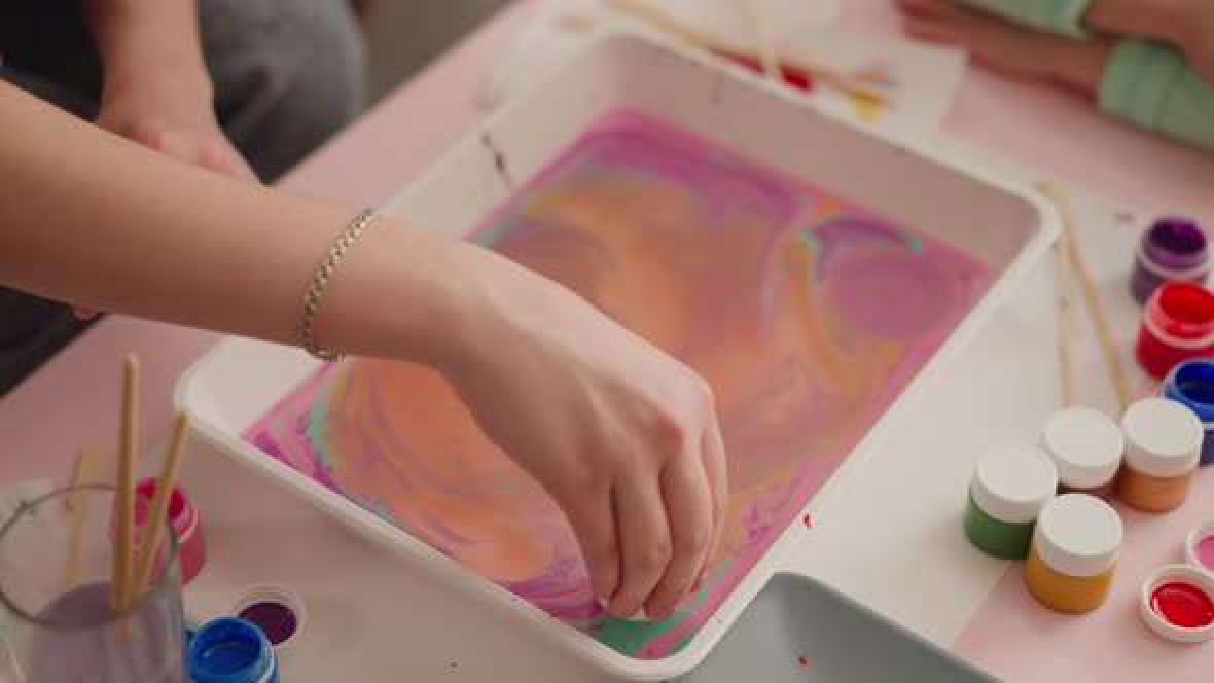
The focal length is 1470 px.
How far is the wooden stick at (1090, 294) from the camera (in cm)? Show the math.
Endpoints: (1040, 182), (1069, 403)
Physical span ~ 15.5 cm
Apparent span = sqrt((1069 - 1040)**2 + (403 - 182)**2) = 223 px
Distance from the camera = focal length * physical span / apparent span = 1470 * 15.5 / 223 = 102.2 cm
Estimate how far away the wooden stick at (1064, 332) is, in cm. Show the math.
Endpoints: (1062, 236), (1069, 406)
Physical span ~ 11.7 cm
Apparent span = sqrt((1069 - 1062)**2 + (406 - 236)**2) = 170 px
Distance from the camera = focal length * physical span / apparent span = 1470 * 11.7 / 170 = 101.2 cm
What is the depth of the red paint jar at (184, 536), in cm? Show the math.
Endpoints: (136, 489), (206, 553)
Physical span ~ 5.6 cm
Apparent span = sqrt((206 - 136)**2 + (553 - 489)**2) = 95 px
Distance from the camera = focal length * physical span / apparent span = 1470 * 5.6 / 95 = 86.7 cm
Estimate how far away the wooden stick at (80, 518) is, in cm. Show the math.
Endpoints: (89, 450), (66, 584)
Physical span ~ 6.7 cm
Apparent span = sqrt((89 - 66)**2 + (584 - 450)**2) = 136 px
Distance from the camera = focal length * physical span / apparent span = 1470 * 6.7 / 136 = 72.4 cm
